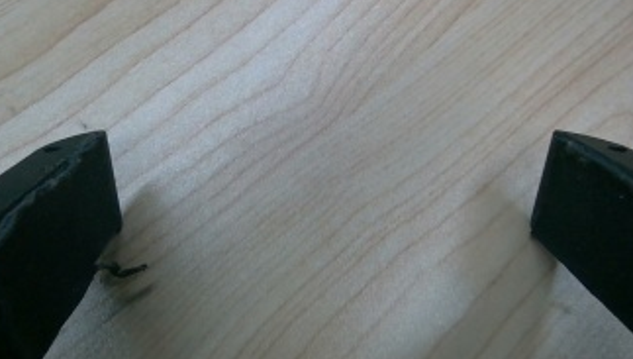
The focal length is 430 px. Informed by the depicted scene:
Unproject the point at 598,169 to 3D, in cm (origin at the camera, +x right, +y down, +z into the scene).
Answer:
(4.6, -0.2, 7.2)

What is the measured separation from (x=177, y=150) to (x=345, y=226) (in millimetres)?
44

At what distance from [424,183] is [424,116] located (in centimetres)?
1.8

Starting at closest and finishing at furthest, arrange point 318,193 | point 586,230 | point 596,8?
point 586,230 → point 318,193 → point 596,8

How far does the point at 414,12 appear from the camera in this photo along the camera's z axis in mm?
118

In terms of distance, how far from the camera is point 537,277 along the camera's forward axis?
3.73 inches

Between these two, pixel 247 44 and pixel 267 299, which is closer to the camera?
pixel 267 299

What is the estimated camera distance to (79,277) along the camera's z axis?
0.234 feet

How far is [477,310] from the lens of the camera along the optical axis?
91mm

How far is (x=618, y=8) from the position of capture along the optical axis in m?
0.122

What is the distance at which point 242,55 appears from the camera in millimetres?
110

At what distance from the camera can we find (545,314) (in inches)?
3.62

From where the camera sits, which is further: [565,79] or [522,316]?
[565,79]

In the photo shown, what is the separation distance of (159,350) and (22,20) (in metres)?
0.095

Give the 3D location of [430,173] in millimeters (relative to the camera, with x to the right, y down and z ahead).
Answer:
(26, -1, 101)

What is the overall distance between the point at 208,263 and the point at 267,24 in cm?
6.5

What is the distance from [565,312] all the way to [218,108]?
9.0cm

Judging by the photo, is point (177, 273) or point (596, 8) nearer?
point (177, 273)

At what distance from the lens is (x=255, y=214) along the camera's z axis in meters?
0.096

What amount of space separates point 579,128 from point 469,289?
51 mm

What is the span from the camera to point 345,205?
0.321 ft

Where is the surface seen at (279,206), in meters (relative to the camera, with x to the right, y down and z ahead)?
(-0.009, 0.006, 0.097)

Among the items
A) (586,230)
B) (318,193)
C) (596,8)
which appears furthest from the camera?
(596,8)
